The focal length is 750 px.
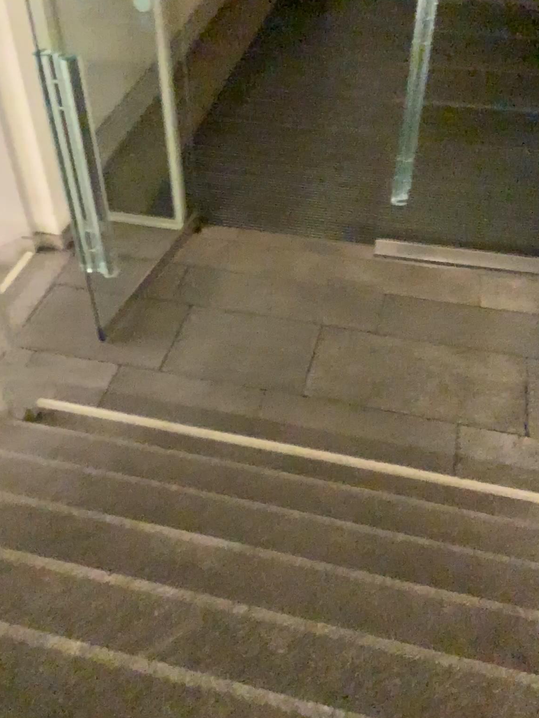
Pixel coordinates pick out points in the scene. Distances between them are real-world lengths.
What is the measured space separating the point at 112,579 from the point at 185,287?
247 cm

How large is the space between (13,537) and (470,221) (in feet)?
11.9

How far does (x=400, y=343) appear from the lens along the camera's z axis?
13.5 feet

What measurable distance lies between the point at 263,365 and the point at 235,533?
4.88ft

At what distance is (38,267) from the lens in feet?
15.1

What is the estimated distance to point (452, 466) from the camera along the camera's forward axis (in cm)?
338

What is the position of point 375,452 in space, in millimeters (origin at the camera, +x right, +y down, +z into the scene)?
(485, 430, 3461)

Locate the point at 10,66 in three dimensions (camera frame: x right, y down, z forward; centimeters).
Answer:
(-138, -156, 395)

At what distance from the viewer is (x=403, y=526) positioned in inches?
110

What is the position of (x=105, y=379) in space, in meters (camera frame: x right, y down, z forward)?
(-0.86, 0.11, 3.88)

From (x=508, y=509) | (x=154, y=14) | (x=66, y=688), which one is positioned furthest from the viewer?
(x=154, y=14)

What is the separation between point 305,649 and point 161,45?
321 centimetres

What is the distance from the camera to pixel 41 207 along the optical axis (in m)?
4.58

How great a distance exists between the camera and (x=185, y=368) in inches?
156

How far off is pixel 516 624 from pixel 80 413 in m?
2.13

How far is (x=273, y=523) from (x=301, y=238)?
2.47 m

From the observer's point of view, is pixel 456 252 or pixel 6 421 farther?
pixel 456 252

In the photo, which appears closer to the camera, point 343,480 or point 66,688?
point 66,688

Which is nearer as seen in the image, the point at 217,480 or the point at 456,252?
the point at 217,480

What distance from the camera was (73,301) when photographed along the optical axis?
4.36 metres

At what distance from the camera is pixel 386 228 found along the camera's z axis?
16.0 feet

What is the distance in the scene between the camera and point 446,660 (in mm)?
2060

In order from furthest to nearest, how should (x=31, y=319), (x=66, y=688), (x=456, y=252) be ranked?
(x=456, y=252) → (x=31, y=319) → (x=66, y=688)
